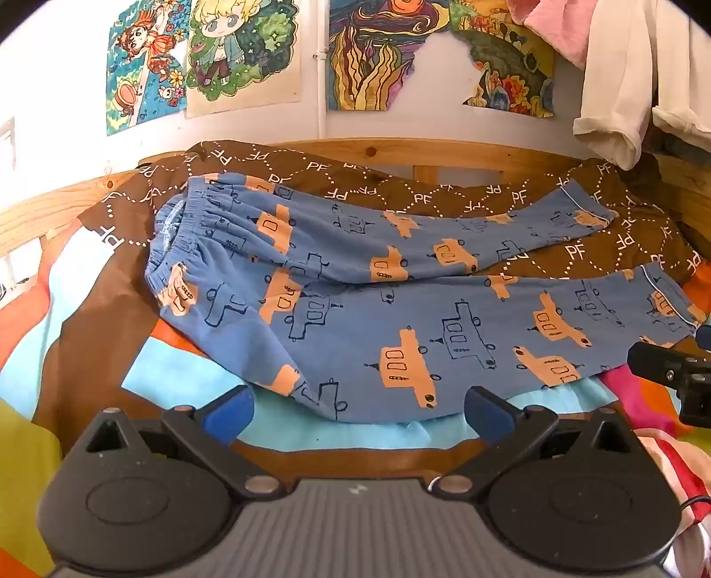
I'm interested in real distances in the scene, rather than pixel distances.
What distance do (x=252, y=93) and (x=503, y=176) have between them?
55.9cm

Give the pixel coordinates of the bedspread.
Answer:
(444, 195)

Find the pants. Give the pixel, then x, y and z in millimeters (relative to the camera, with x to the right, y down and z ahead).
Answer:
(355, 320), at (-6, 16, 325)

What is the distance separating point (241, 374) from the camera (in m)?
0.242

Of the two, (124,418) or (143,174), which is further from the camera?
(143,174)

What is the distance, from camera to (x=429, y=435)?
0.728 feet

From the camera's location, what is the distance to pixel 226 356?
0.244 meters

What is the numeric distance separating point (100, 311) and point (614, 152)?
74.8cm

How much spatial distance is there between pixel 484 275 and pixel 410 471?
0.261 m

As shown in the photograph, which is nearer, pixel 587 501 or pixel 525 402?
pixel 587 501

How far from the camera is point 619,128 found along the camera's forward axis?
1.082 ft

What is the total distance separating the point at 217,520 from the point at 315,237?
1.185 feet

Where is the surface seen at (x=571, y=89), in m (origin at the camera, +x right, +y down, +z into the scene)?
(0.521, -0.536, 0.561)

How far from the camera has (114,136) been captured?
1.881 ft

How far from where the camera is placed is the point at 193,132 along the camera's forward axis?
59.6cm

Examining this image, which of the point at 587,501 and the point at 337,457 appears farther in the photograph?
the point at 337,457

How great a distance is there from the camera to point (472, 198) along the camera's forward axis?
573 mm

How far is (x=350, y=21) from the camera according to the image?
19.93 inches

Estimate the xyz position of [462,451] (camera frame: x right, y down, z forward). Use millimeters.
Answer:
(71, 102, 207)
